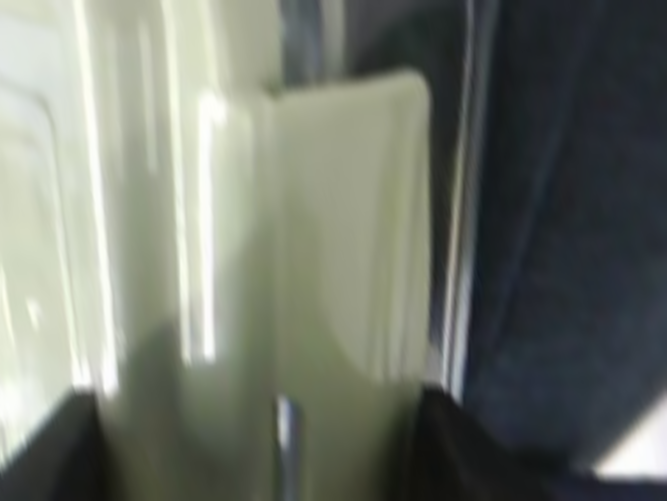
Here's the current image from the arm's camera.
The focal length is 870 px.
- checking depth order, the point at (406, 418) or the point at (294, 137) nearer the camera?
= point at (294, 137)
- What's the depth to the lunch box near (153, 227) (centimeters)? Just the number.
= 9.2
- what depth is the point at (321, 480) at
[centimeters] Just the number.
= 10.1
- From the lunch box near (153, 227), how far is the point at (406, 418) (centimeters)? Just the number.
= 4.0
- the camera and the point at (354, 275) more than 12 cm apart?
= No.
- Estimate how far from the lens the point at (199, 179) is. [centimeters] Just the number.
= 8.7
